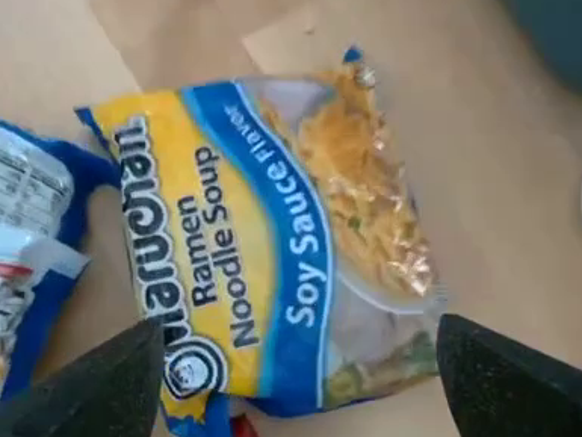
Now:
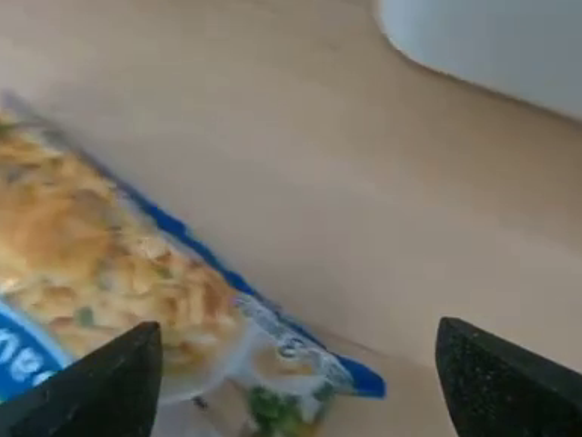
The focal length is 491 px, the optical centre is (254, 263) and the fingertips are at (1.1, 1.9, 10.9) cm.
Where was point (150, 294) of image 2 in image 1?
[396, 236]
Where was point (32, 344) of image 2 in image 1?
[314, 213]
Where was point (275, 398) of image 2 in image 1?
[427, 346]
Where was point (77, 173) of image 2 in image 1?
[382, 141]
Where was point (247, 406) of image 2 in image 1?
[411, 338]
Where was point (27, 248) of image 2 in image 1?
[338, 160]
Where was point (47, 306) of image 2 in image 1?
[336, 201]
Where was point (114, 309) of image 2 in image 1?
[373, 230]
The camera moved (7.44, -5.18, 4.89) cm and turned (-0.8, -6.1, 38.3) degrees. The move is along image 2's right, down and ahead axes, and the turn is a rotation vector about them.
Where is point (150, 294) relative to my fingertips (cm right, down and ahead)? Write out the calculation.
Same point in image 1: (396, 236)
Lens distortion: small
Without the rotation = (396, 236) rotated by (0.8, 6.1, -38.3) degrees = (399, 126)
Disparity in x = 399 − 150 = 249 px
Pixels from centre = 399 − 254 = 145 px
Depth = (focal length × move right − pixels from centre × move ahead) / disparity = (491 × 7.44 − 145 × 4.89) / 249 = (3653.04 − 709.05) / 249 = 2943.99 / 249 = 11.8 cm
Right of the camera = (x − centre x) × depth / focal length = (150 − 254) × 11.8 / 491 = -2.5 cm
Down from the camera = (y − centre y) × depth / focal length = (294 − 263) × 11.8 / 491 = 0.7 cm
Offset = (right, down, depth) − fingertips = (-2.5, 0.7, 11.8) − (1.1, 1.9, 10.9) = (-3.6, -1.2, 0.9) cm
Would the fingertips close on that exact spot? maybe
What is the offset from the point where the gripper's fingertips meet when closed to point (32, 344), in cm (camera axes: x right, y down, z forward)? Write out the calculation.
Same point in image 1: (314, 213)
Lens distortion: small
Without the rotation = (314, 213) rotated by (0.8, 6.1, -38.3) degrees = (317, 162)
Disparity in x = 317 − 32 = 285 px
Pixels from centre = 317 − 254 = 63 px
Depth = (focal length × move right − pixels from centre × move ahead) / disparity = (491 × 7.44 − 63 × 4.89) / 285 = (3653.04 − 308.07) / 285 = 3344.97 / 285 = 11.7 cm
Right of the camera = (x − centre x) × depth / focal length = (32 − 254) × 11.7 / 491 = -5.3 cm
Down from the camera = (y − centre y) × depth / focal length = (344 − 263) × 11.7 / 491 = 1.9 cm
Offset = (right, down, depth) − fingertips = (-5.3, 1.9, 11.7) − (1.1, 1.9, 10.9) = (-6.4, 0.0, 0.8) cm
Would the fingertips close on that exact spot? no
